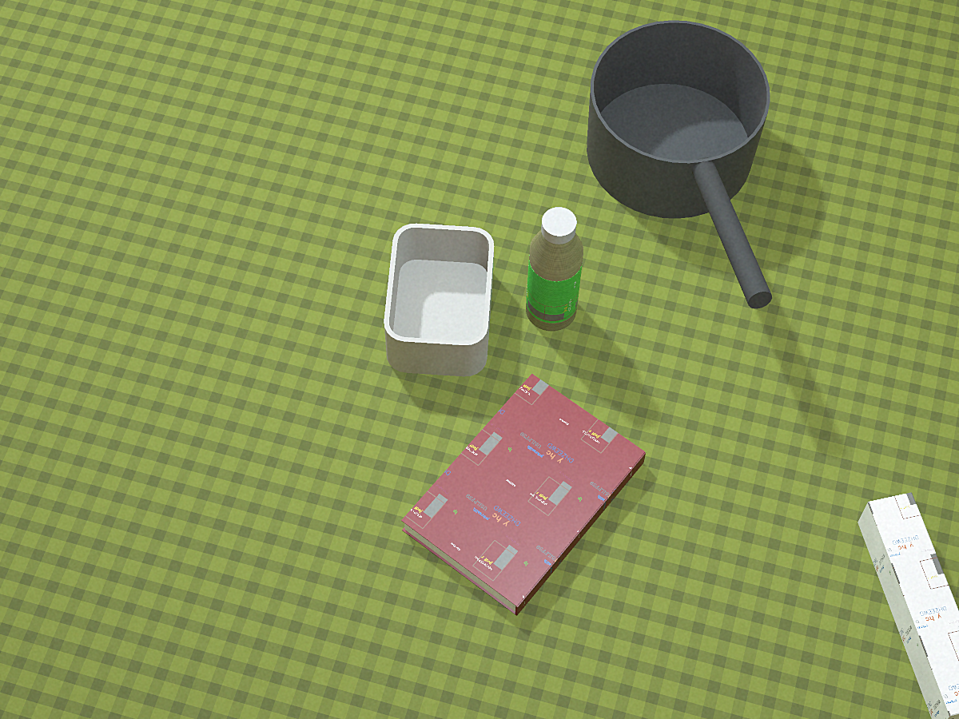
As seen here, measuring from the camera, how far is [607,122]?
172.0cm

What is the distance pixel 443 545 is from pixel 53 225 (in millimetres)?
511

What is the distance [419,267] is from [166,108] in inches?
12.58

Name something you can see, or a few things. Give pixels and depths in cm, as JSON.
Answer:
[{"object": "bottle", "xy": [555, 272], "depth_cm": 151.6}, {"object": "book", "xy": [523, 493], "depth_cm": 150.0}]

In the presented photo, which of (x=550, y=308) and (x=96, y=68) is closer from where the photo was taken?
(x=550, y=308)

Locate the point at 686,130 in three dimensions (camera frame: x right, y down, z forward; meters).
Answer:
(0.207, -0.228, 1.716)

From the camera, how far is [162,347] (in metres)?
1.593

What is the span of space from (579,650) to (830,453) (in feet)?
0.975

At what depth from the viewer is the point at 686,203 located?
1646mm

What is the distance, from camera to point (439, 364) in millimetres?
1565

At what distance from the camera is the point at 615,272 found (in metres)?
1.639

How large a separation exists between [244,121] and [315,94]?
0.252 ft

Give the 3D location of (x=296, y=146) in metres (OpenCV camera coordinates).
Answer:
(-0.181, -0.211, 1.706)

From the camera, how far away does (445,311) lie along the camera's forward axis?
1611 millimetres

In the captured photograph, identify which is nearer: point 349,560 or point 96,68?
point 349,560

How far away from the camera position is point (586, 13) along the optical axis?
1794 millimetres

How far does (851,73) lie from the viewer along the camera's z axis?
1.759 meters

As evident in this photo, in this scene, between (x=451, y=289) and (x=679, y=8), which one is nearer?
(x=451, y=289)
